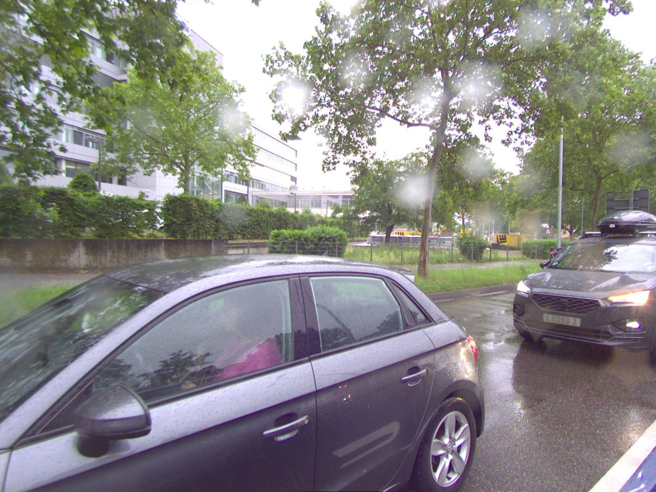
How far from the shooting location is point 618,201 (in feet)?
93.0

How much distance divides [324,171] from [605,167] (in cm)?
1815

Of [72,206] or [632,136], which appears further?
[632,136]

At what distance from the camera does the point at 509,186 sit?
27717 mm

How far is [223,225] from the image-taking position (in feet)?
68.6

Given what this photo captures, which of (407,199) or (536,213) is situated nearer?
(407,199)

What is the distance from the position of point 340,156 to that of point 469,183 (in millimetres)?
5801

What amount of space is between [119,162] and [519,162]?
26808mm

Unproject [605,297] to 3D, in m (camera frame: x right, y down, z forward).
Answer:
(3.48, 0.62, 4.94)

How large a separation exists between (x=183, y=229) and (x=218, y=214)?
107 inches

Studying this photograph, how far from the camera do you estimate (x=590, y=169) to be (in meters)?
21.9

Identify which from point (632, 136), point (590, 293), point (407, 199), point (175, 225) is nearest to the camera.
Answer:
point (590, 293)

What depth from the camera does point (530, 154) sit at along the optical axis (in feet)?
76.7

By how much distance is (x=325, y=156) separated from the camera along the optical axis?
1373 cm

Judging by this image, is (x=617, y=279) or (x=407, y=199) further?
(x=407, y=199)

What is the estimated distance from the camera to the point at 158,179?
52.8m

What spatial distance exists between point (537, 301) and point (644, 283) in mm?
1253

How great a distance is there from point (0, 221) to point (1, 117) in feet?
29.2

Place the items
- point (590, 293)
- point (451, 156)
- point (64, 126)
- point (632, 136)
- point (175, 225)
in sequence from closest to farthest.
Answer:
point (590, 293) < point (64, 126) < point (451, 156) < point (175, 225) < point (632, 136)

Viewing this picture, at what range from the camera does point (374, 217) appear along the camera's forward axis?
109ft

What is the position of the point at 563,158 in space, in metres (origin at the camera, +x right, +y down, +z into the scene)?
(13.28, -4.75, 22.22)

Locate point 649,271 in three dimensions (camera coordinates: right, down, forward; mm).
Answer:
(4389, 336, 5356)

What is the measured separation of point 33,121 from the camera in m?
7.79
